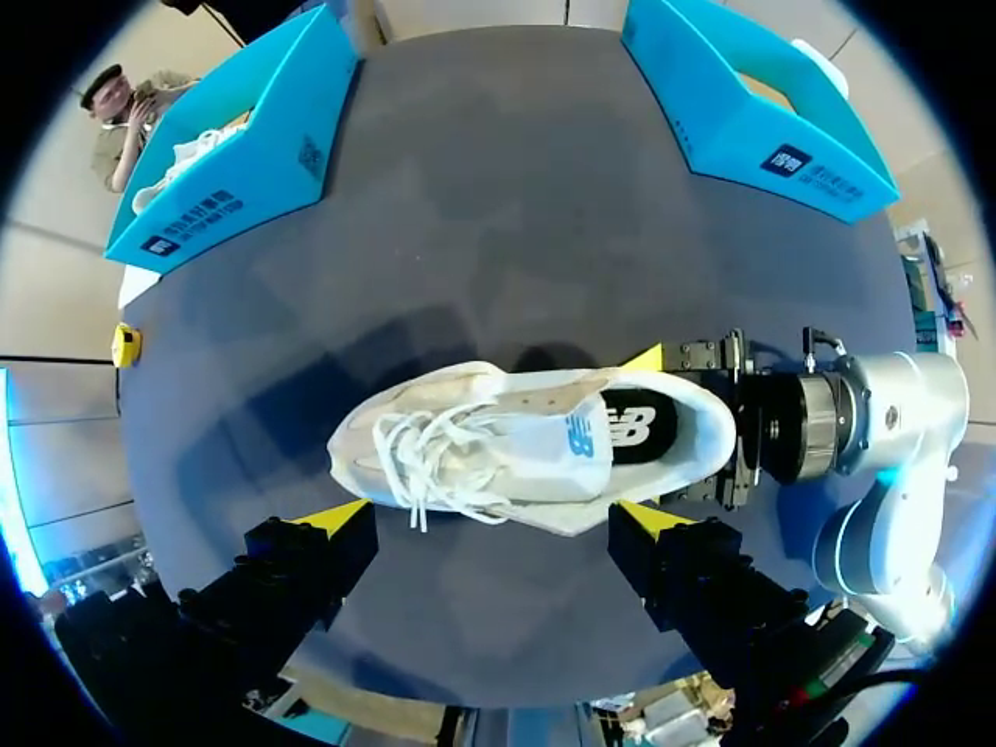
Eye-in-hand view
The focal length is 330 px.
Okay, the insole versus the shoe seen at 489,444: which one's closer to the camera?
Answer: the shoe
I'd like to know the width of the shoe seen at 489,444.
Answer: 8.9 centimetres
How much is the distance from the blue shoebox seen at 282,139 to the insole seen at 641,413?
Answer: 39.7 centimetres
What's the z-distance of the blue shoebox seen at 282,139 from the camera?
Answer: 19.4 centimetres
